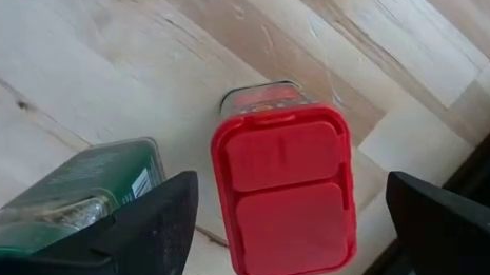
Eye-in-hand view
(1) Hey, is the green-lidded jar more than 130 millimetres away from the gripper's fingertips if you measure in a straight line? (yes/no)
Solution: No.
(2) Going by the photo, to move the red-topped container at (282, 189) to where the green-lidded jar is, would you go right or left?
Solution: Left.
